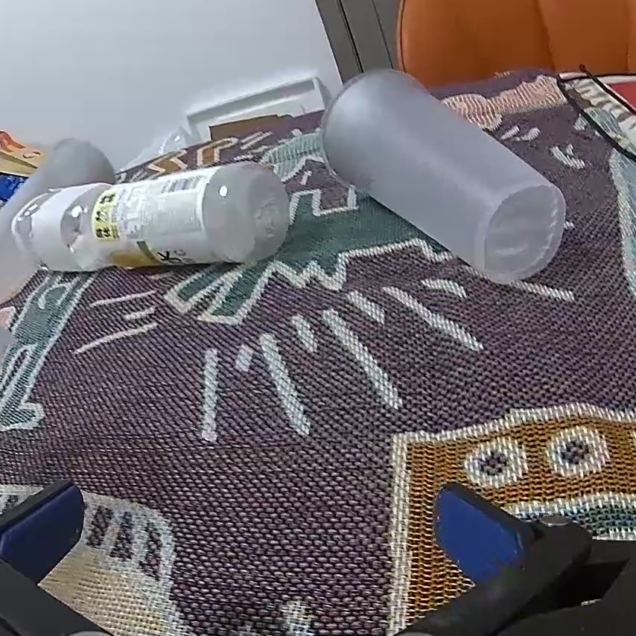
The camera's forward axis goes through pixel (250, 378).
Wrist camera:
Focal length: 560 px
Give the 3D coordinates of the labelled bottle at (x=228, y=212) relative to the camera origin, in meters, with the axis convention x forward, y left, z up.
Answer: (0.310, 0.015, 0.081)
